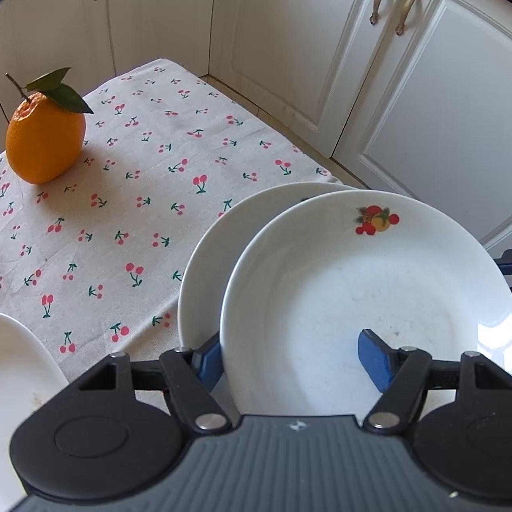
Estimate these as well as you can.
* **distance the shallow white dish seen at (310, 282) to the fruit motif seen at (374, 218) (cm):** 6
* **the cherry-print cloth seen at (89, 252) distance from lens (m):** 0.18
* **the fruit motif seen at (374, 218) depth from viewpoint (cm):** 18
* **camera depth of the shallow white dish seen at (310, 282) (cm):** 17
